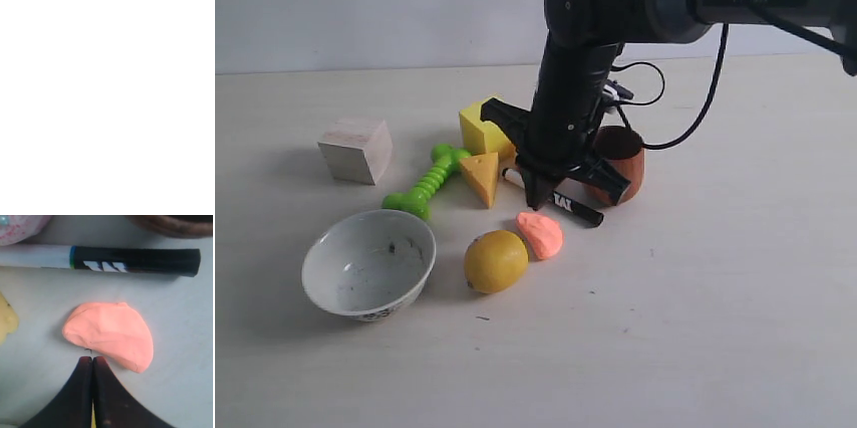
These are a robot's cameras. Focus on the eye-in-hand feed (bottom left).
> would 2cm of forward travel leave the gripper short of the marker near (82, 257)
yes
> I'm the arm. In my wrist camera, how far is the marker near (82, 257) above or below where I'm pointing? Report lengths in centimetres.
5.7cm up
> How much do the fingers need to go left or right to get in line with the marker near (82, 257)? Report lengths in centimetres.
0.6cm left
